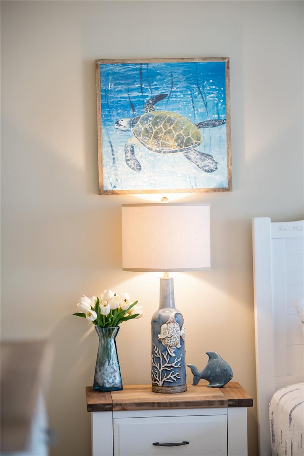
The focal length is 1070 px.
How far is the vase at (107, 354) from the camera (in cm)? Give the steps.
Edges: (107, 327), (107, 392)
True size: about 28.6 cm
Size in the image = 392 - 327 = 65 px
Depth = focal length * true size / size in the image = 1070 * 28.6 / 65 = 470.8 cm
